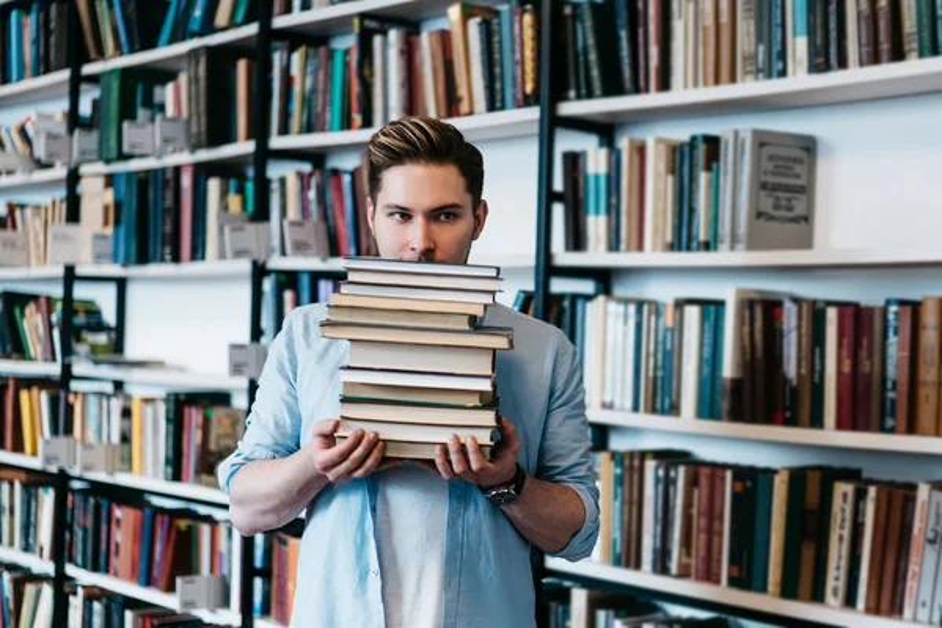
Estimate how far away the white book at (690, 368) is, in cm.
269.5
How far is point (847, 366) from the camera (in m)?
2.465
